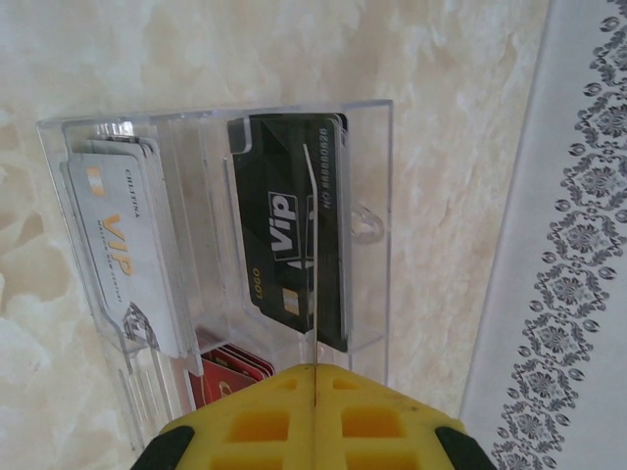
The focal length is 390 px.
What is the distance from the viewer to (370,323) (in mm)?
325

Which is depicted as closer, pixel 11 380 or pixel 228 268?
pixel 11 380

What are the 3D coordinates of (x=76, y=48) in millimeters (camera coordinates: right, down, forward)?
(-97, -78, 155)

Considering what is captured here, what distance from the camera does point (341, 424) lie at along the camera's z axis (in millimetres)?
68

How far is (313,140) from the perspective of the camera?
12.8 cm

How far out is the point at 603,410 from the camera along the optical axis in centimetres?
40.2

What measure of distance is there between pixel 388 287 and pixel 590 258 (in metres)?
0.238

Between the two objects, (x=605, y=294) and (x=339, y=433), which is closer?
(x=339, y=433)

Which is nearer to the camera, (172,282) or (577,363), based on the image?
(172,282)

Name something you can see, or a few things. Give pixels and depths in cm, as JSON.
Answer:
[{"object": "tray", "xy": [377, 175], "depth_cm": 28.4}, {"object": "thin card", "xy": [307, 256], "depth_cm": 14.7}]

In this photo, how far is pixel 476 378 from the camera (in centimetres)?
49.4

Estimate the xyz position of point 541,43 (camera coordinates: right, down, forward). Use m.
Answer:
(0.229, -0.197, 0.383)

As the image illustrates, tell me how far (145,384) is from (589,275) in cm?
42.8

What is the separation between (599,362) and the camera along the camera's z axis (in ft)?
1.315

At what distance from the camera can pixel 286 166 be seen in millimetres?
136

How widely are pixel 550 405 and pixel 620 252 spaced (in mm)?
195

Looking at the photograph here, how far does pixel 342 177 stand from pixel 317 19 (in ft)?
0.460

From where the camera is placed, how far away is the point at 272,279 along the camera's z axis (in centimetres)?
16.4
